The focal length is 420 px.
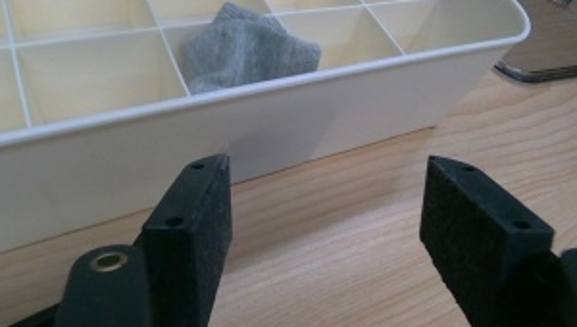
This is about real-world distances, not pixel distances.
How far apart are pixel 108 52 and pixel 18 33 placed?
5.0cm

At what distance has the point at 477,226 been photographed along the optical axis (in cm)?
7.8

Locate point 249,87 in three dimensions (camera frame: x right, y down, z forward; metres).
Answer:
(-0.013, -0.025, 0.138)

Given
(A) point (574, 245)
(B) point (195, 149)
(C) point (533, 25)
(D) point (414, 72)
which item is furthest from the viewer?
(C) point (533, 25)

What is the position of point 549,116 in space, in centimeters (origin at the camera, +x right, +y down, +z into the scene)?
(18.8, -3.4, 29.9)

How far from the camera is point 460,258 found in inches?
3.34

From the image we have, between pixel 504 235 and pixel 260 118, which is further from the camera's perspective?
pixel 260 118

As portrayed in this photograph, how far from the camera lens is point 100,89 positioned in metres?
0.194

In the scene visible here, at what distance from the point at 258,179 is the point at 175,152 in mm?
67

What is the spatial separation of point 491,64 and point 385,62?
8.2cm

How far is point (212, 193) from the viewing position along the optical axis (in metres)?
0.086

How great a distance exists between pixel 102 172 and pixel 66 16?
130 millimetres

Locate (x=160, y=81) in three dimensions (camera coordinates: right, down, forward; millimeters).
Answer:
(-63, -40, 206)

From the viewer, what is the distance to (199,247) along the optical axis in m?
0.075

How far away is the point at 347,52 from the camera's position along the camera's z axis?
0.256 m

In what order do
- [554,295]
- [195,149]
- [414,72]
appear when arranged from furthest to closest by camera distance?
[414,72], [195,149], [554,295]

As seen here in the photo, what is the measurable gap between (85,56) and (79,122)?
0.074 metres

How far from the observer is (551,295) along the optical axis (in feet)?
0.222

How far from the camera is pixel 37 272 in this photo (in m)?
0.164

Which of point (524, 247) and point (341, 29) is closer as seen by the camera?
point (524, 247)

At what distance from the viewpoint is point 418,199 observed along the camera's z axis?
23.0 cm

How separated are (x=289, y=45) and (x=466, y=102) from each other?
0.162m
